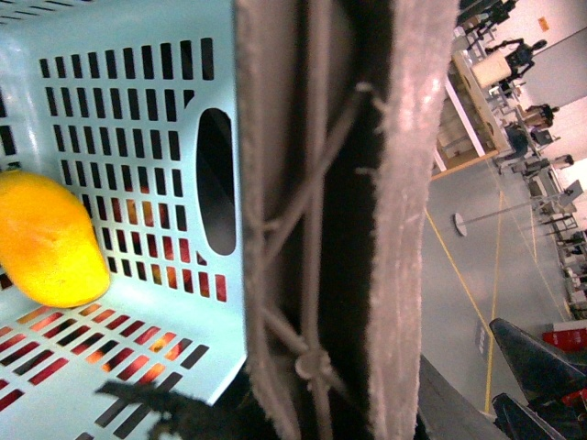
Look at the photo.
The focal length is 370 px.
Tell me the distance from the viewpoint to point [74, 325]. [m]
0.274
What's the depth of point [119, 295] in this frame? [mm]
303
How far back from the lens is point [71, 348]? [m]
0.255
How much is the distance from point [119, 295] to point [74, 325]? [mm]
39
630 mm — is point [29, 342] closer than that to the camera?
yes
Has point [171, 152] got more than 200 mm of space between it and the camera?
yes
